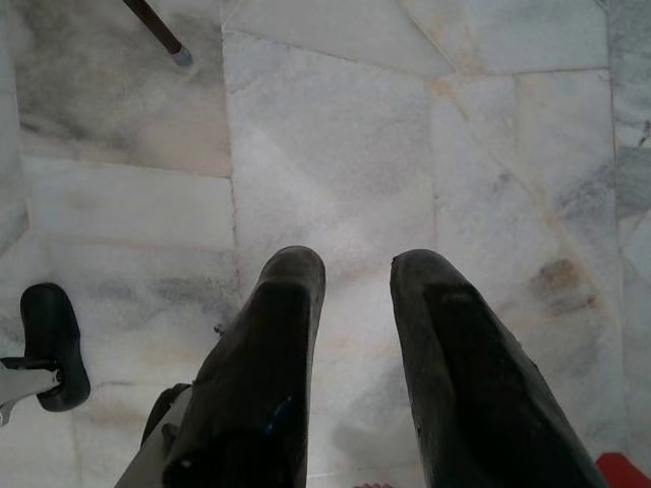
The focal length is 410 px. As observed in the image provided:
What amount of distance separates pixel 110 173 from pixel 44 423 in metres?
0.409

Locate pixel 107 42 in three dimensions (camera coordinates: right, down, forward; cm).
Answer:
(-33.3, -30.7, 62.9)

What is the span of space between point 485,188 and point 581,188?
0.566ft

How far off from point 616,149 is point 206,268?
2.371 feet

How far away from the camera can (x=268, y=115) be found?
0.651 metres

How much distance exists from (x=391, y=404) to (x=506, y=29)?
652 mm

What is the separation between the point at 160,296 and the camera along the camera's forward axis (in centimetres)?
65.2

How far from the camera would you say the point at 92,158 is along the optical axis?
637 mm

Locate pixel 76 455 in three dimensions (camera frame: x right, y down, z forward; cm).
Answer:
(-39.4, 34.4, 65.4)

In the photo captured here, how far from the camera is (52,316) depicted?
62.2cm

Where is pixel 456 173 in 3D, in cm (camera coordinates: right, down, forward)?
(22.0, -11.2, 67.8)

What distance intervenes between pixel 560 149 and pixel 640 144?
146 mm

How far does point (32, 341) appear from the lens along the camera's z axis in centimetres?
61.6

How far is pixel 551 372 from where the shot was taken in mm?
712

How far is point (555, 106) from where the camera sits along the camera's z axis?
0.688 meters

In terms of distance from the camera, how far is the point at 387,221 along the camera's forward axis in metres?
0.672

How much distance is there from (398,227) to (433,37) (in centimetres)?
31.7

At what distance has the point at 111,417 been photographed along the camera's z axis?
654 mm
